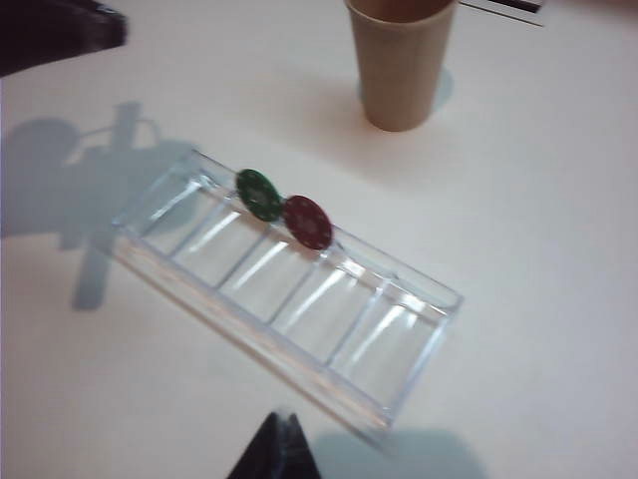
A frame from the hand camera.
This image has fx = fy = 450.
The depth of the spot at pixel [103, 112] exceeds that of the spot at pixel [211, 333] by 12.3 cm.
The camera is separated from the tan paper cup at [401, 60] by 28.0 cm.
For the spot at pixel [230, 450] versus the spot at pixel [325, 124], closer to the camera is the spot at pixel [230, 450].
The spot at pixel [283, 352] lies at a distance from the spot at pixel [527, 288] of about 14.6 cm.
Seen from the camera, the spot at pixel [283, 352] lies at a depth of 25.7 cm.
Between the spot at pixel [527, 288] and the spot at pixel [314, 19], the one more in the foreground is the spot at pixel [527, 288].
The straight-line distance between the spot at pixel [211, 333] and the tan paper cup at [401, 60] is 20.1 cm.
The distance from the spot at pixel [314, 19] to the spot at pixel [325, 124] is 14.6 cm.
